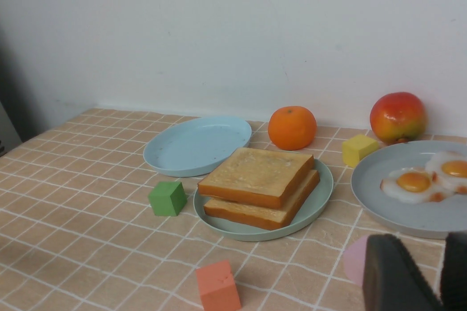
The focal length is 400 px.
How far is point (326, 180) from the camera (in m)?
0.536
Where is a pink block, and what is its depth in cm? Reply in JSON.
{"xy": [355, 252], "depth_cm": 38.4}
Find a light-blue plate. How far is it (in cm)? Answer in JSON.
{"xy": [189, 149], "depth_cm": 70.9}
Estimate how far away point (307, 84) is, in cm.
68.7
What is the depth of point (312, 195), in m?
0.527
